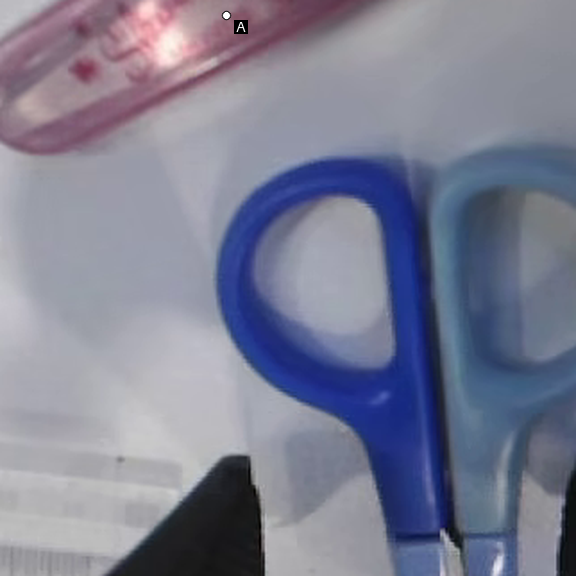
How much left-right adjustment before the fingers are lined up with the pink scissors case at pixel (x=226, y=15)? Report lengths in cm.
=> 1.9 centimeters to the left, more or less.
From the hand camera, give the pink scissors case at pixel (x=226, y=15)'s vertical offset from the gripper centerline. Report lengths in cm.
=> Jog 6.1 centimeters up.
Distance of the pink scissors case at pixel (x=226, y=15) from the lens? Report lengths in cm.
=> Approximately 9.6 centimeters.
